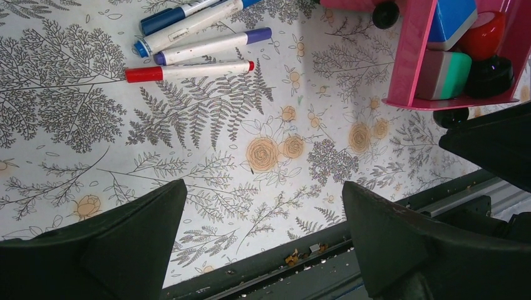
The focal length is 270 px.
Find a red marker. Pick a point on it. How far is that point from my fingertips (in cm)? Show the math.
Where the fingertips would meet: at (262, 186), depth ≈ 14.9 cm
Red marker: at (233, 67), depth ≈ 27.2 cm
Forward = object depth - fingertip depth = 27.2 - 14.9 = 12.3 cm
Right of the fingertips ≈ -3.2 cm
Down from the fingertips ≈ -10.5 cm
Total distance = √(forward² + right² + down²) = √(12.3² + (-3.2)² + (-10.5)²) = 16.5 cm
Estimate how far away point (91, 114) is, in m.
0.23
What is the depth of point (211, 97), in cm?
27.5
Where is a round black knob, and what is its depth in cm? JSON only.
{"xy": [448, 118], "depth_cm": 26.4}
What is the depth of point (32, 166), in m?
0.22
